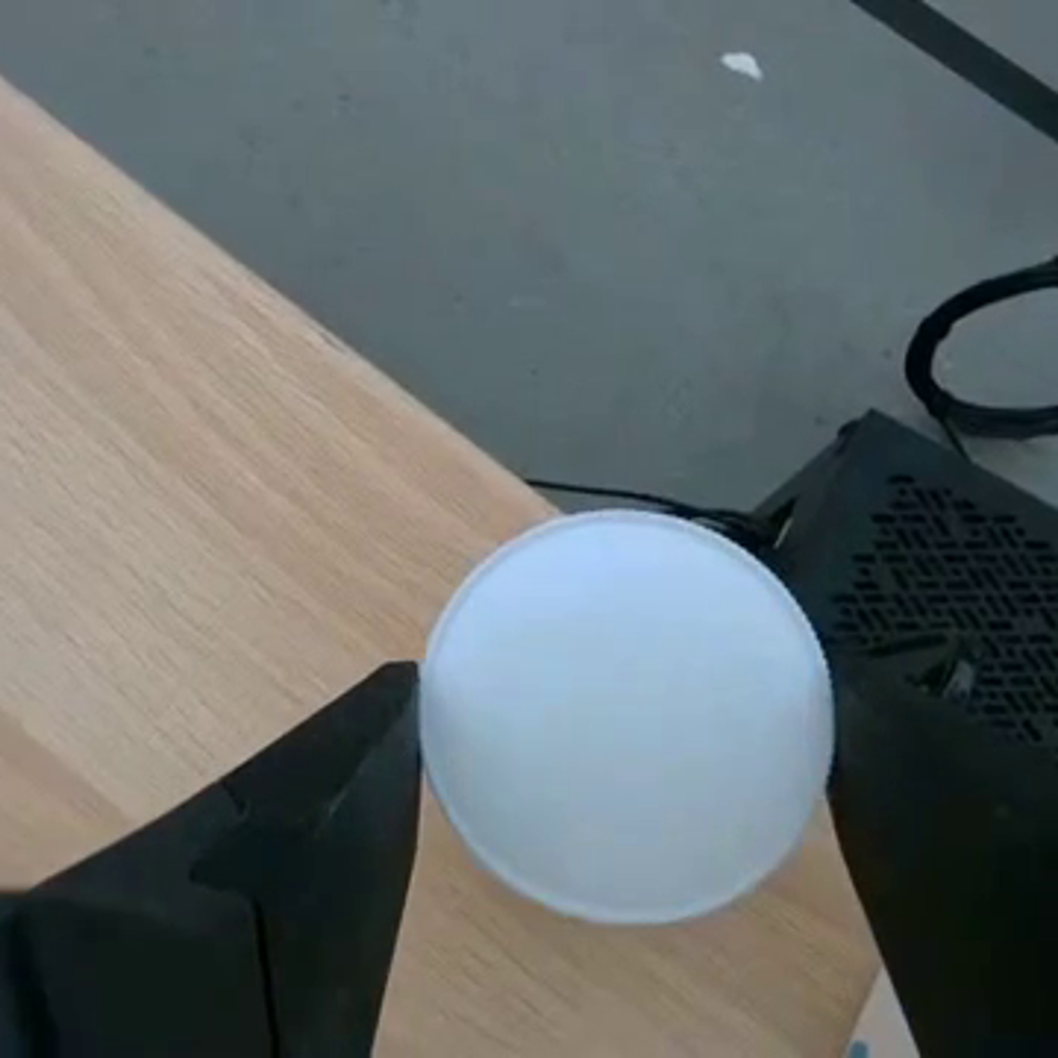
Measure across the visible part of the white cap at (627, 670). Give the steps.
Actual size ≈ 4.4 cm
Opposite edges: (627, 512), (627, 921)
Size in pixels = 921 − 512 = 409 px
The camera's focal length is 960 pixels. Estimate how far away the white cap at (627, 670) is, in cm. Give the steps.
Depth = focal length × actual size / size in pixels = 960 × 4.4 / 409 = 10.3 cm
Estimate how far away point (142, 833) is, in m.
0.066
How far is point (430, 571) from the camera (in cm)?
17.3
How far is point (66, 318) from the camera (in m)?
0.179
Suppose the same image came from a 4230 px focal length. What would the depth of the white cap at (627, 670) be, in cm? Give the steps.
Depth = focal length × actual size / size in pixels = 4230 × 4.4 / 409 = 45.5 cm
